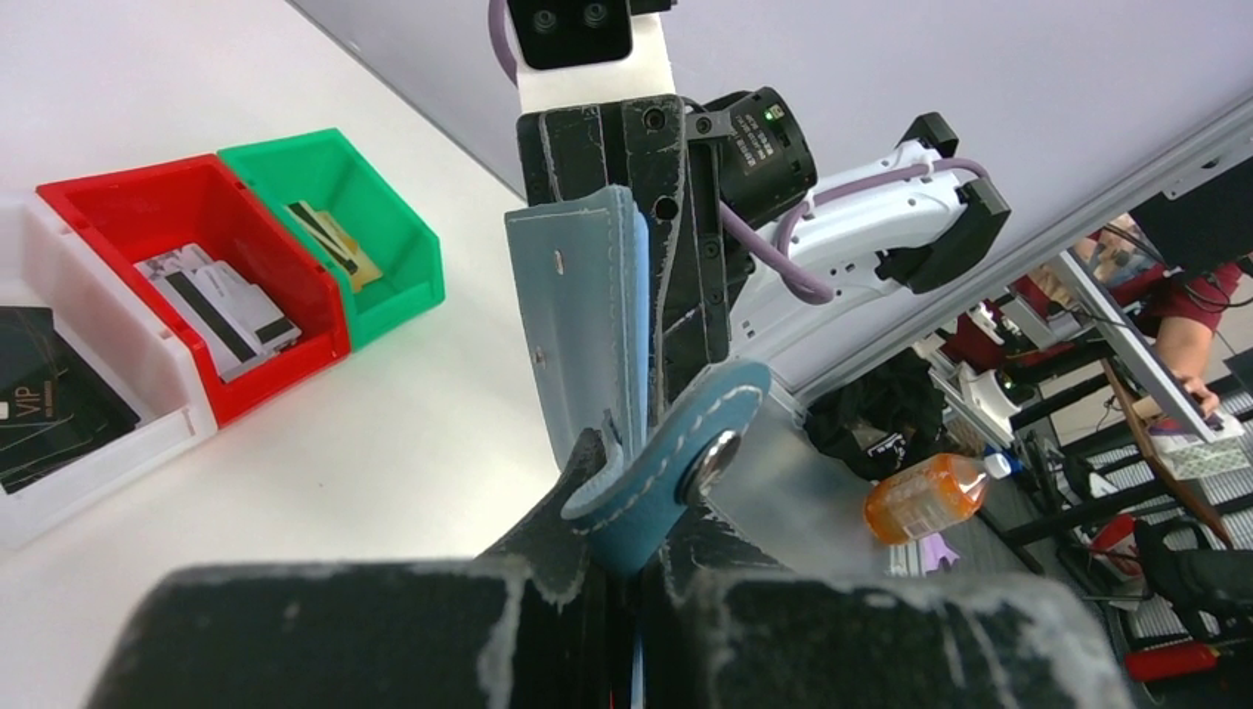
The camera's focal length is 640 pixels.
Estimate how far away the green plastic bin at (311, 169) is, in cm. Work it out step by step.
True size ≈ 18.5 cm
Opposite edges: (286, 137), (412, 316)
Size in the image = √((412 − 286)² + (316 − 137)²) = 219 px
Distance = focal length × true size ÷ size in the image = 640 × 18.5 ÷ 219 = 54.1 cm
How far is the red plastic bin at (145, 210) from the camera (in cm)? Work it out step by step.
True size ≈ 18.2 cm
Opposite edges: (135, 170), (298, 380)
Size in the image = √((298 − 135)² + (380 − 170)²) = 266 px
Distance = focal length × true size ÷ size in the image = 640 × 18.2 ÷ 266 = 43.8 cm
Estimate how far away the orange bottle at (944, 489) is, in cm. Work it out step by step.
True size ≈ 20.6 cm
Opposite edges: (869, 524), (1007, 461)
Size in the image = √((1007 − 869)² + (524 − 461)²) = 152 px
Distance = focal length × true size ÷ size in the image = 640 × 20.6 ÷ 152 = 86.7 cm
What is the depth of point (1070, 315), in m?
0.983
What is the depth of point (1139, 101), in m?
0.672
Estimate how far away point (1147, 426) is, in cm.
291.4
